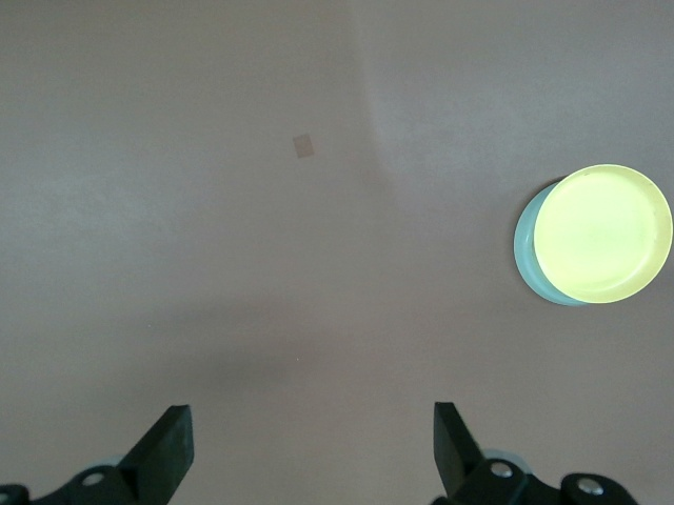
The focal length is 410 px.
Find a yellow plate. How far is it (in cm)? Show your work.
Position in the image: (602, 234)
Edge pixels: (603, 165), (603, 302)
Size in pixels = 302 − 165 = 137 px
Real size ≈ 18.3 cm
Distance = focal length × real size / size in pixels = 410 × 18.3 / 137 = 54.8 cm
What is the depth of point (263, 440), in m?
0.61
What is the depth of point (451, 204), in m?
0.57
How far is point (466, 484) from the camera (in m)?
0.10
